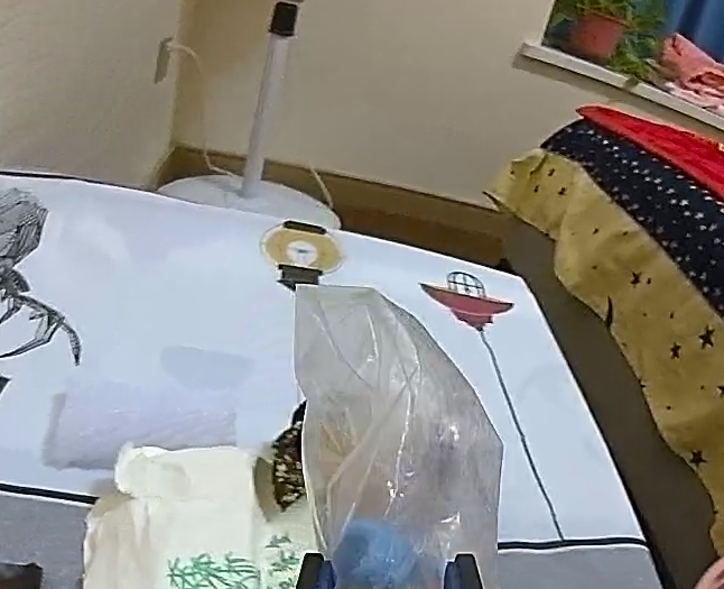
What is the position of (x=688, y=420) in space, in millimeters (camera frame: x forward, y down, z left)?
(627, 117, -326)

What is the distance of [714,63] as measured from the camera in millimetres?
1741

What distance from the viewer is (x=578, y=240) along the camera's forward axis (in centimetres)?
93.9

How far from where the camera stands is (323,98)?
1536mm

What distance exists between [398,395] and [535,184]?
3.587ft

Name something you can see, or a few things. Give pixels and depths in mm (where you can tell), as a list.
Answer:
- clear plastic bag (391, 444)
- white bamboo-print bag (189, 528): 257 mm

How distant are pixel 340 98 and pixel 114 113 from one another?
0.662 meters

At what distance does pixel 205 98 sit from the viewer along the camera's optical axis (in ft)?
4.944

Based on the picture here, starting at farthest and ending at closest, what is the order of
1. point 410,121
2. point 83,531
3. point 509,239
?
point 410,121
point 509,239
point 83,531

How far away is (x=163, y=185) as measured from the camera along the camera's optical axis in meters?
1.419

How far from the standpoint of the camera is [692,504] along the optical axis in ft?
1.954

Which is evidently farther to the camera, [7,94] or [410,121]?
[410,121]

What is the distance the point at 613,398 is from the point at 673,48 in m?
1.572

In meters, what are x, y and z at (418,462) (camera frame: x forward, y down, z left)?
(0.123, 0.030, -0.010)

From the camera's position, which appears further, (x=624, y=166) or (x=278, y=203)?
(x=278, y=203)

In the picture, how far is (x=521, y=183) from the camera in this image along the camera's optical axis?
3.940 feet

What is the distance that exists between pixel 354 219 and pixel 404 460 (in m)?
1.474

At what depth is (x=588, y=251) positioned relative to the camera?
89.7 centimetres
